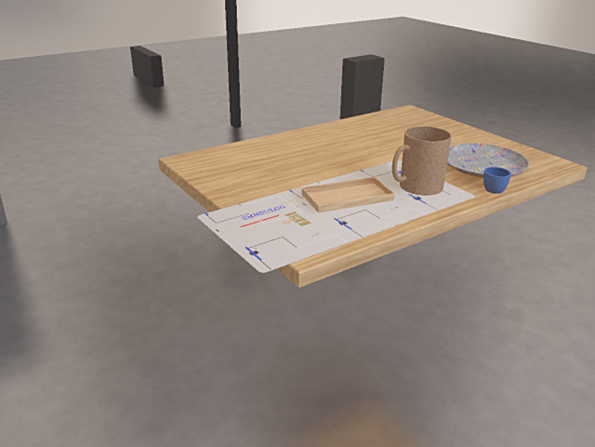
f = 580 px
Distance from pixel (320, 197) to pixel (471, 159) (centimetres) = 39.6 cm
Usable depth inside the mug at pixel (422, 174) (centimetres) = 10.7 cm
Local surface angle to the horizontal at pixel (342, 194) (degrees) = 0 degrees
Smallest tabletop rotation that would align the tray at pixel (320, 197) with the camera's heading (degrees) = 69 degrees
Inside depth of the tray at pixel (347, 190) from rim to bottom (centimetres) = 1.3 cm
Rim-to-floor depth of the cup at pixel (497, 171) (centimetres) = 3.7 cm
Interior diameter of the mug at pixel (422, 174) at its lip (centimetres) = 8.4 cm
